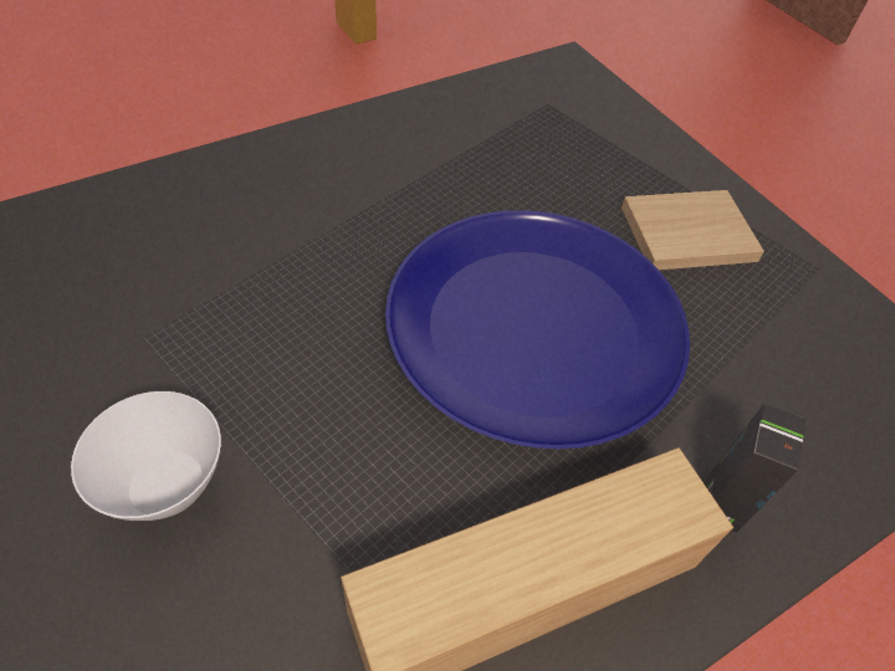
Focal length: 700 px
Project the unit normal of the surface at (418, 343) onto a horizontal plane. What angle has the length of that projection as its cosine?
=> 68 degrees
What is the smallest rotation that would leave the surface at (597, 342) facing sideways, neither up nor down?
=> 90 degrees
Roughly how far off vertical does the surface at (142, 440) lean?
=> 26 degrees
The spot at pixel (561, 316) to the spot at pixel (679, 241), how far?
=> 161 millimeters
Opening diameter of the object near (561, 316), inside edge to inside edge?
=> 266 millimeters
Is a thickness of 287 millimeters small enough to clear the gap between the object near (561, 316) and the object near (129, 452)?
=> nope
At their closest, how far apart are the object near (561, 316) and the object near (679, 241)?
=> 17 millimeters
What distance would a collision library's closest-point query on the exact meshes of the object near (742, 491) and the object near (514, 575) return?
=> 27 millimeters
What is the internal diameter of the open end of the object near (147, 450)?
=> 98 millimeters
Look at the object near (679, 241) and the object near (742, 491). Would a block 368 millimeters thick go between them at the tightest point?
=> nope
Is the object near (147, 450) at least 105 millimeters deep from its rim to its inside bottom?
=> nope
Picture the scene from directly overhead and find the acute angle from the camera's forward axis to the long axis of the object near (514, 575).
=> 63 degrees
